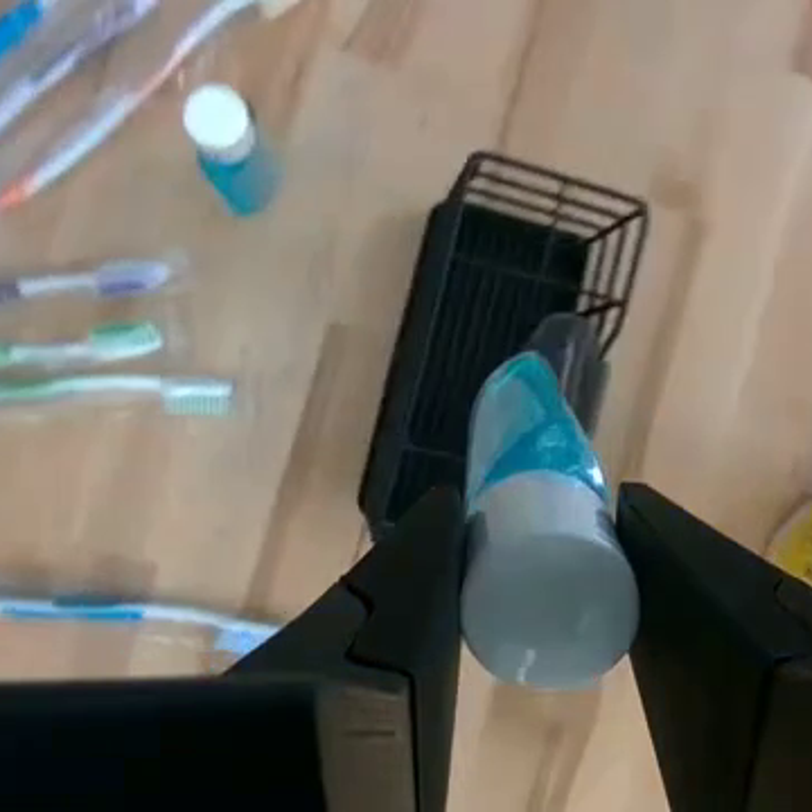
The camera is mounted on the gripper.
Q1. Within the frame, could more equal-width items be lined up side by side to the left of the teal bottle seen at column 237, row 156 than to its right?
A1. No.

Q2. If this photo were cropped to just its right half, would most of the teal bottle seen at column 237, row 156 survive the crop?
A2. No.

